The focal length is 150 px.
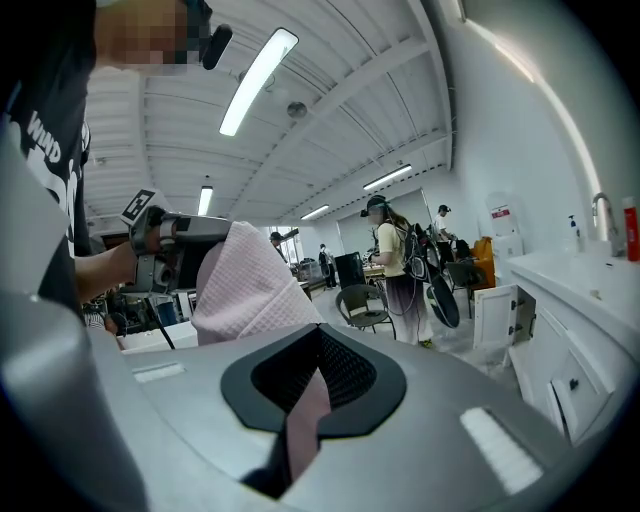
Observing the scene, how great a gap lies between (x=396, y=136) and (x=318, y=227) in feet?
10.62

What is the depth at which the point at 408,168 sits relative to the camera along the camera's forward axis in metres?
2.59

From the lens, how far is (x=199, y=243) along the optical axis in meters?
0.17

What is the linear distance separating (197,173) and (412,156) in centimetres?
427.9

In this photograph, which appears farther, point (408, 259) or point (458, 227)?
point (458, 227)

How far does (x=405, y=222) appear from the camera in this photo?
119.2 cm

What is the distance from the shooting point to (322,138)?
2008mm

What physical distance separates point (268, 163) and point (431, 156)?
11.815ft

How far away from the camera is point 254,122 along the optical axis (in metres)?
1.42

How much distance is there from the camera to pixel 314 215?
176.27 inches

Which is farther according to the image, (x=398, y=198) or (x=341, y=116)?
(x=398, y=198)

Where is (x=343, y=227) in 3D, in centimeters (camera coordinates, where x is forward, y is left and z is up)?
(437.1, -62.9, 77.1)

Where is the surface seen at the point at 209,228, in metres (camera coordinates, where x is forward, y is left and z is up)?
(0.163, 0.143, 0.032)

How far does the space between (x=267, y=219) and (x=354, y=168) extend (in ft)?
9.76

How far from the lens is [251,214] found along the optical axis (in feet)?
13.93

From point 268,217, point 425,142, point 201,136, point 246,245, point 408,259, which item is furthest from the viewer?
point 268,217

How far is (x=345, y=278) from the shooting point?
298.4 centimetres

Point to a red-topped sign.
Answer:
(500, 214)
